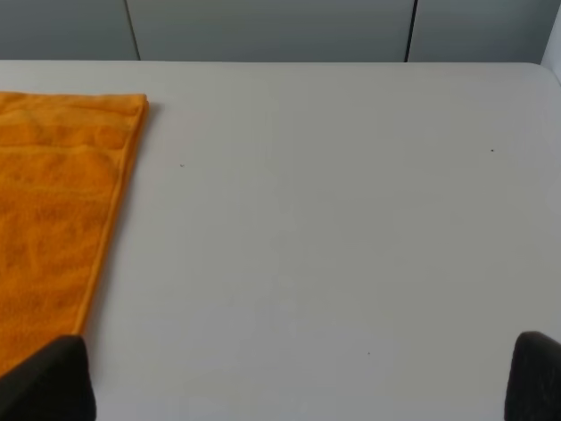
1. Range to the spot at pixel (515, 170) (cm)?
54.0
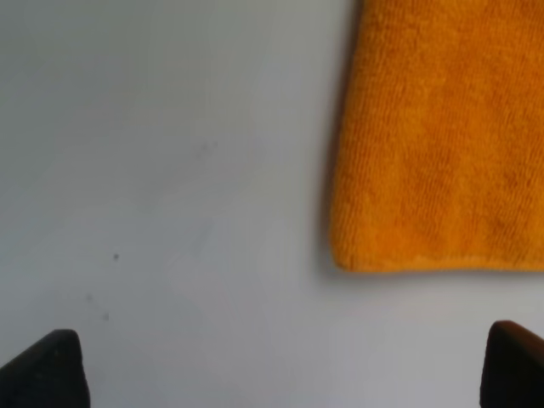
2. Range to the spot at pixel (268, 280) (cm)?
22.0
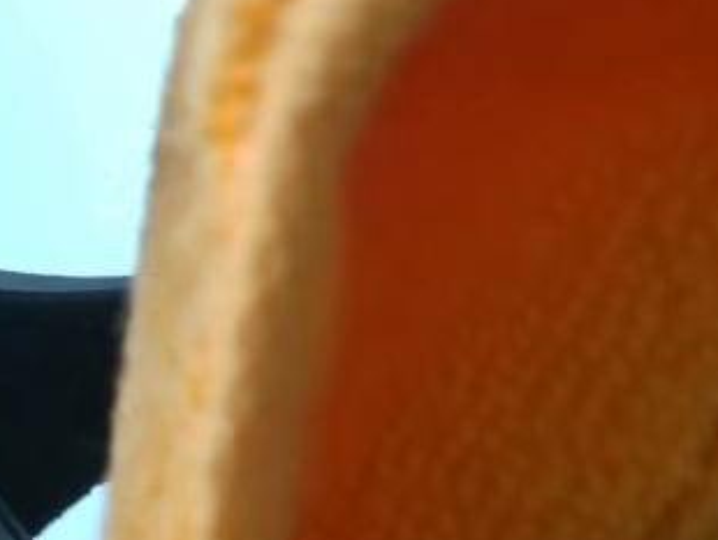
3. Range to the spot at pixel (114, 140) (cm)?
31.8
